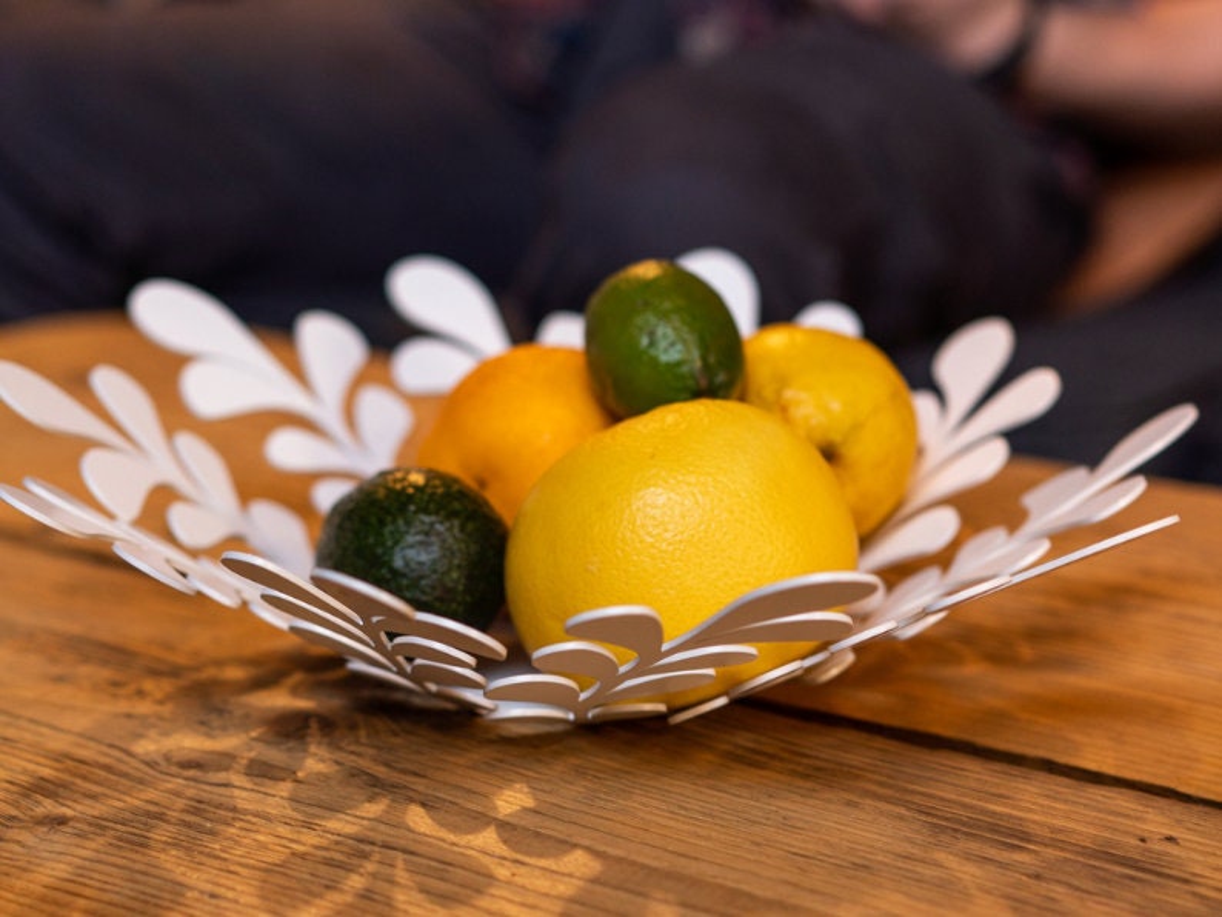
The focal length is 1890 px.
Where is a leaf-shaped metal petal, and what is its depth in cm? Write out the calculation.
Location: (782, 603)
Opposite edges: (668, 643), (874, 576)
Size in the image = √((874 − 668)² + (643 − 576)²) = 217 px
Physical size ≈ 6.1 cm
Distance from the camera = focal length × physical size ÷ size in the image = 1890 × 6.1 ÷ 217 = 53.1 cm
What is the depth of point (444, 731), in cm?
62.6
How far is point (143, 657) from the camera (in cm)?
68.3
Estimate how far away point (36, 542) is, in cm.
79.1
